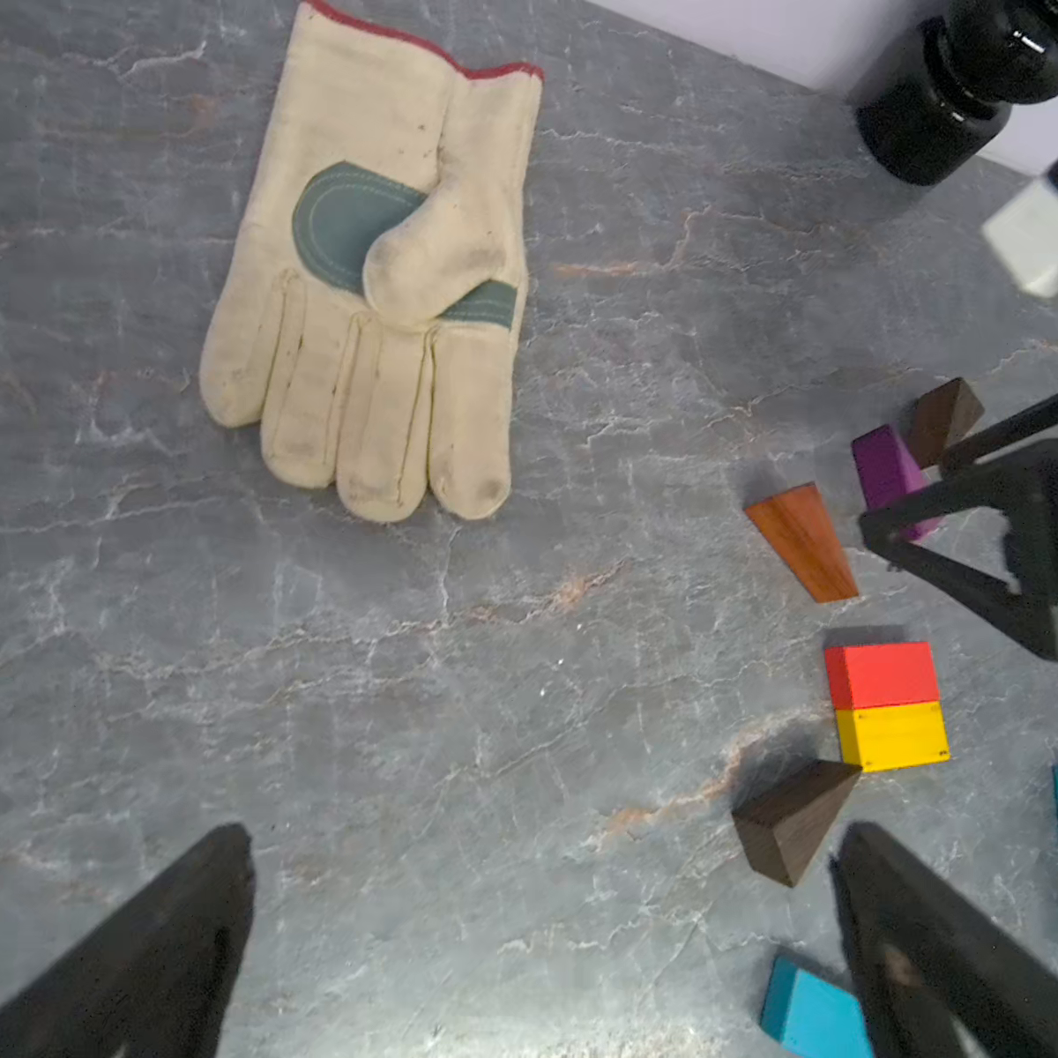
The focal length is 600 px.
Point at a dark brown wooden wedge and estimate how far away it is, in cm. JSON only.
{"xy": [791, 823], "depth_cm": 26.3}
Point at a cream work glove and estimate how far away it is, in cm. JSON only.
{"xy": [376, 274], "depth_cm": 26.2}
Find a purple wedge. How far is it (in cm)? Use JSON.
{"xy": [884, 467], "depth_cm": 34.3}
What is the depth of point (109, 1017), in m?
0.066
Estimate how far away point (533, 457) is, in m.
0.299
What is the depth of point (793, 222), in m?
0.395
